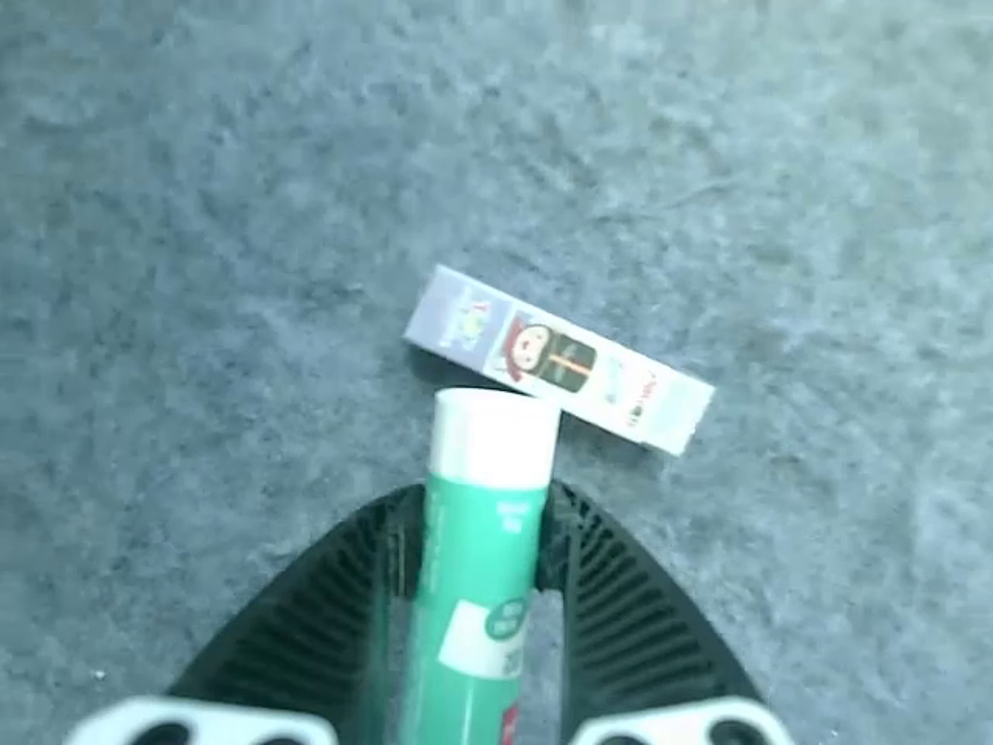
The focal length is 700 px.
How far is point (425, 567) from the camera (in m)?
0.113
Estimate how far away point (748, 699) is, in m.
0.080
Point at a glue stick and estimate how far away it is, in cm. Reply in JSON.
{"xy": [474, 623], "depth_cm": 11.0}
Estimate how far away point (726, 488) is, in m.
0.152
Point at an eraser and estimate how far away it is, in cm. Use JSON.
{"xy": [559, 371], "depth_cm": 13.6}
